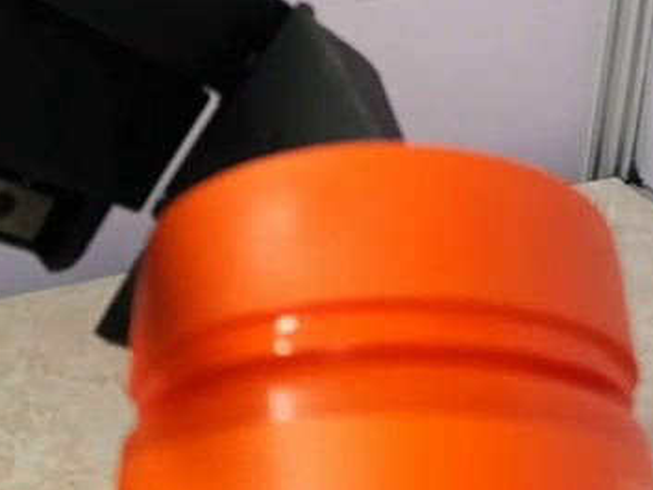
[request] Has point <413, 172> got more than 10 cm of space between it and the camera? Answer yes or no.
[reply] no
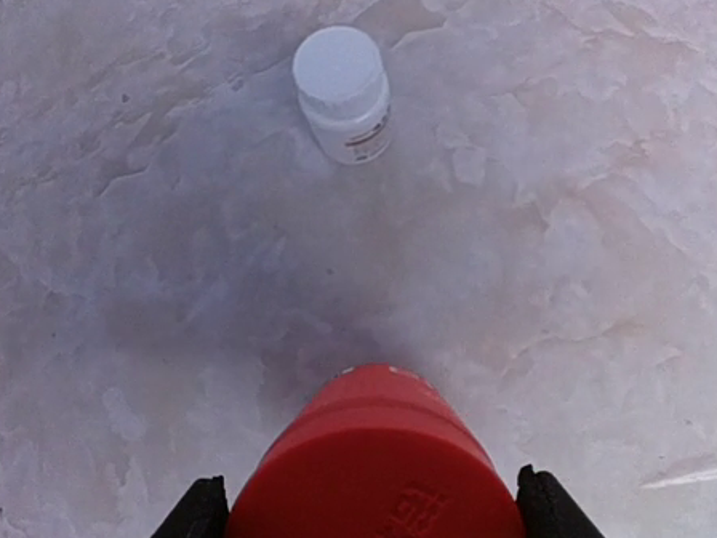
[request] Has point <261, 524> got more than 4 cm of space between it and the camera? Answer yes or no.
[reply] yes
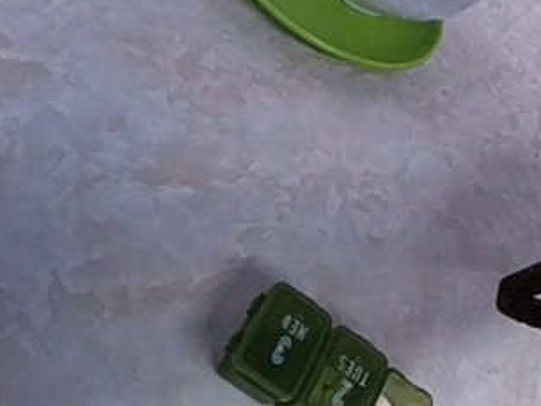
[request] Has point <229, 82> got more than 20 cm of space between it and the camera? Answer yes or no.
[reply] yes
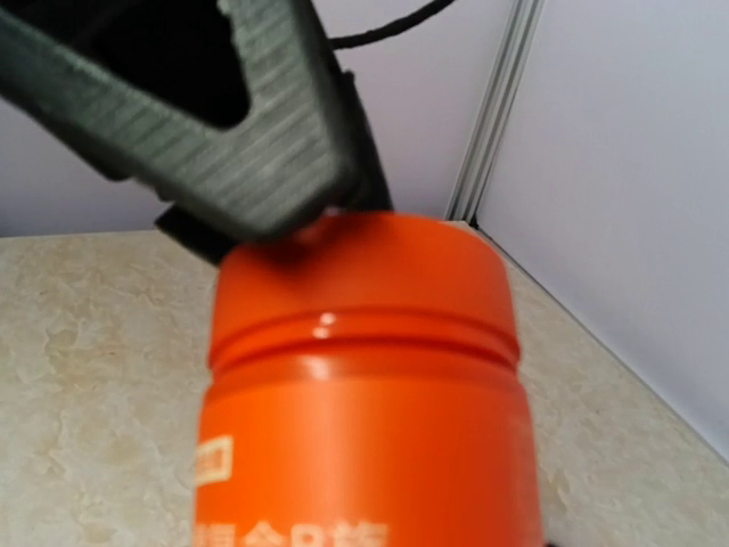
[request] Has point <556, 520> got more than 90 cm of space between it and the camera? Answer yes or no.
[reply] no
